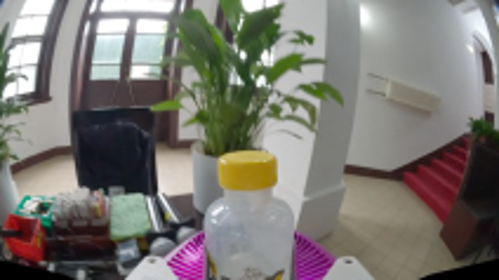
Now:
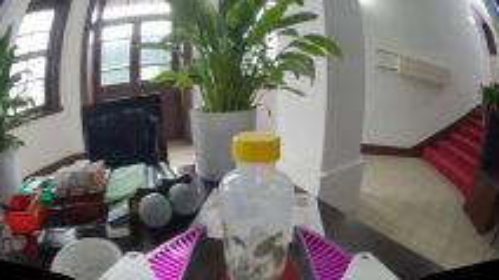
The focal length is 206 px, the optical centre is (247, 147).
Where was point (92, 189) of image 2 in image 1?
[96, 222]
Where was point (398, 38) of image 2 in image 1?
[392, 63]
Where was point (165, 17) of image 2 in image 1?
[163, 17]
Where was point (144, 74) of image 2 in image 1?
[134, 72]
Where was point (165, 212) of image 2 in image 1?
hidden
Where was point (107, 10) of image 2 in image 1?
[106, 2]
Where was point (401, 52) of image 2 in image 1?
[392, 78]
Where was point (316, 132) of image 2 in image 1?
[303, 158]
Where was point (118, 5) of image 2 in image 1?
out of view
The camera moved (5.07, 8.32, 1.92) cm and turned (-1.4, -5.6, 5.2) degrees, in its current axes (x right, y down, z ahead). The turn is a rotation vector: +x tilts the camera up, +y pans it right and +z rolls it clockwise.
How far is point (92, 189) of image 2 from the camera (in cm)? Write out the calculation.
In image 1: (96, 222)
Lens distortion: too large to triangulate
Depth by eye ≈ 31.5 cm
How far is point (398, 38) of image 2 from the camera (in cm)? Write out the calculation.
In image 1: (392, 63)
Lens distortion: too large to triangulate
Depth by eye ≈ 207.7 cm
